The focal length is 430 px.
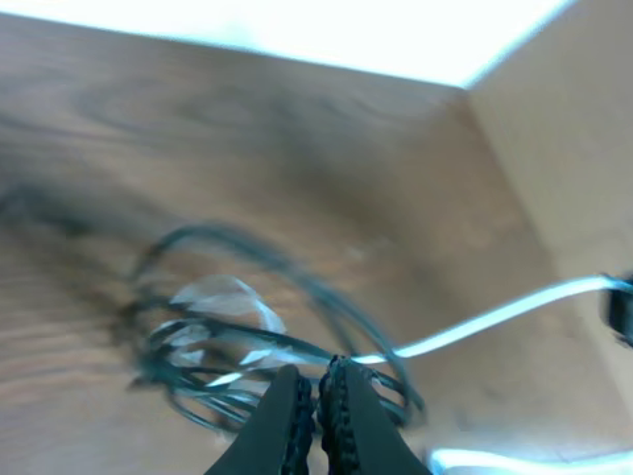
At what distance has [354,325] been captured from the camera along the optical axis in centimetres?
49.0

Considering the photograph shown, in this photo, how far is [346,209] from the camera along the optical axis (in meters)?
0.565

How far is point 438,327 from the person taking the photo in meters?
0.574

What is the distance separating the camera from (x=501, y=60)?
2.878 ft

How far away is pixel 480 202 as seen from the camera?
2.605 feet

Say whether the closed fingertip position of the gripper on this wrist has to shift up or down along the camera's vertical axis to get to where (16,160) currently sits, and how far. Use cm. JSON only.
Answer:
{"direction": "up", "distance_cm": 9.7}

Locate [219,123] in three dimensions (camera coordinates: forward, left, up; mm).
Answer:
(497, 112, 132)

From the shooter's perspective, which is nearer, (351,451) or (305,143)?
(351,451)

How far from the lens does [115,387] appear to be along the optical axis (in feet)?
1.065

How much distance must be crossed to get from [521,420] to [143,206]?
0.573 m

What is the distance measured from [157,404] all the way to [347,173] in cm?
38.1

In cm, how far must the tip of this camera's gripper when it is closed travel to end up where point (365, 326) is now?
41.5

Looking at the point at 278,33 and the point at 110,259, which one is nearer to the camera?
the point at 110,259

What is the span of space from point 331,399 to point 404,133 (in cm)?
70.1

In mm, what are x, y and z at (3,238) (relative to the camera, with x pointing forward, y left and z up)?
(322, 235, 0)

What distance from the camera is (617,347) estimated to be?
81.2cm

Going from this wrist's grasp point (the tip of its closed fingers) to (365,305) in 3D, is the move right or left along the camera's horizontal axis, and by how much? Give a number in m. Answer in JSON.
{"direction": "right", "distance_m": 0.059}

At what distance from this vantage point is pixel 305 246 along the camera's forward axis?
0.496 m

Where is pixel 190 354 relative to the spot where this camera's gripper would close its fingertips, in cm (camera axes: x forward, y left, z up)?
(27.3, 10.8, -6.6)

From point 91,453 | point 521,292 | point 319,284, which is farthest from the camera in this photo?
point 521,292

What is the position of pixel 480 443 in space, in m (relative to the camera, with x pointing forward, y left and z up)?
(0.532, -0.207, -0.260)

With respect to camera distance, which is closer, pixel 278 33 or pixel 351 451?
pixel 351 451

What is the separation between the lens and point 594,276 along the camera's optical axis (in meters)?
0.822

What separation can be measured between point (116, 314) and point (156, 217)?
100 millimetres

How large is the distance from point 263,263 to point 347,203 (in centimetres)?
16.9

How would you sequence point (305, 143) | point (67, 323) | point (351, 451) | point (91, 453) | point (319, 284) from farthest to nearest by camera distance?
point (305, 143) > point (319, 284) > point (67, 323) > point (91, 453) > point (351, 451)

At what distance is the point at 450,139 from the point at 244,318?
59.7 centimetres
